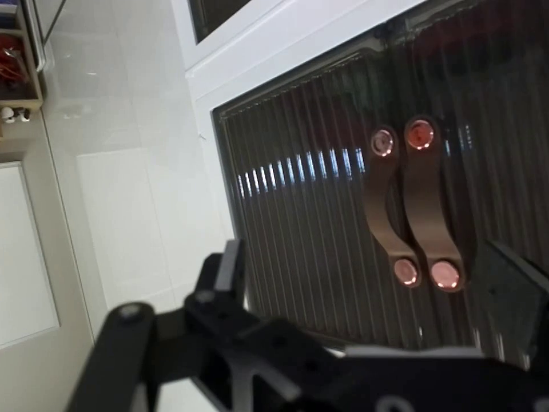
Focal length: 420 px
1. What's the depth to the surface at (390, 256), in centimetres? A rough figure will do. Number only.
26
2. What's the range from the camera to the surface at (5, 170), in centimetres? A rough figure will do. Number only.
205
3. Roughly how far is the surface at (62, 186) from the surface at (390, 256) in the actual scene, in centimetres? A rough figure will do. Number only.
221
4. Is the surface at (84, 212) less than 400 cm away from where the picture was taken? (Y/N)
Y
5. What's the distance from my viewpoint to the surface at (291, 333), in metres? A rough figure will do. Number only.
0.09
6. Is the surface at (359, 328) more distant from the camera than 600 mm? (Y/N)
N
